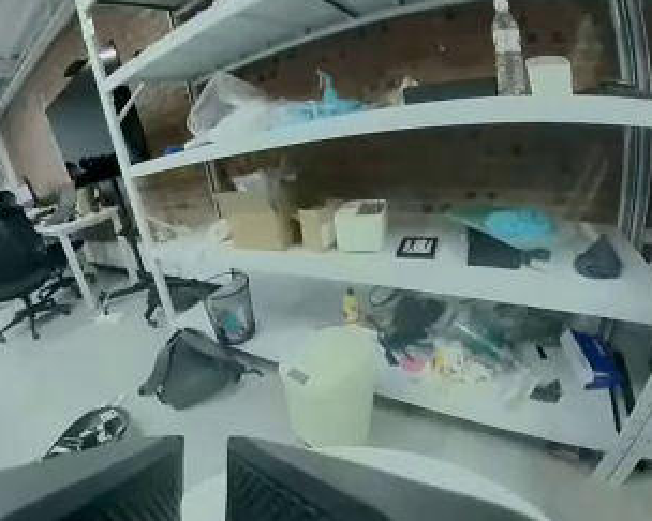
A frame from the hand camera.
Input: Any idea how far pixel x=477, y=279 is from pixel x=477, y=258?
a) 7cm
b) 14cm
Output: a
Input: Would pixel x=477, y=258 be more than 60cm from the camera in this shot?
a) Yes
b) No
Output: a
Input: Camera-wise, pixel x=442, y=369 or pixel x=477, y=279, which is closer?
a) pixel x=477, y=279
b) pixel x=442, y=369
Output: a
